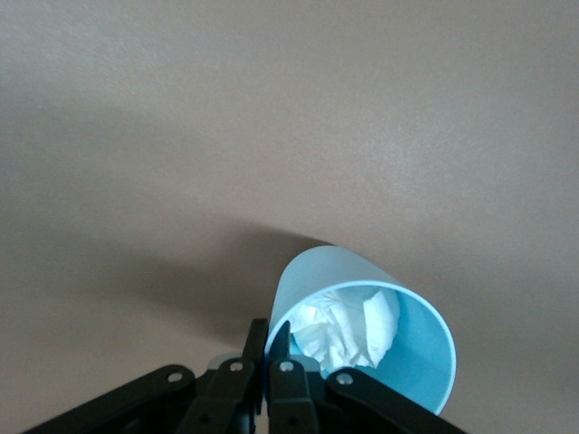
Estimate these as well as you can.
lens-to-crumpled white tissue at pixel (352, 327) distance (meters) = 0.178
